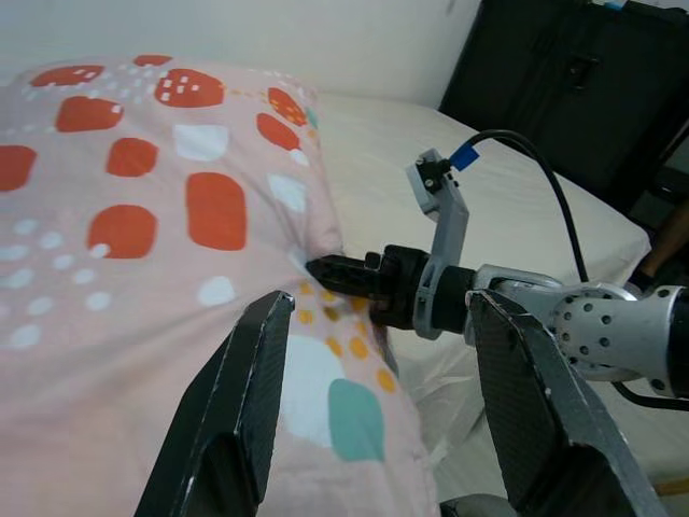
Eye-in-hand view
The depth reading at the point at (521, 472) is 7.7 centimetres.
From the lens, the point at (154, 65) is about 47.6 centimetres away.
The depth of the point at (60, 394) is 20.7 centimetres.
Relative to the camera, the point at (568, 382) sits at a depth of 7.5 centimetres.
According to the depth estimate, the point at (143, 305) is 24.8 centimetres from the camera.
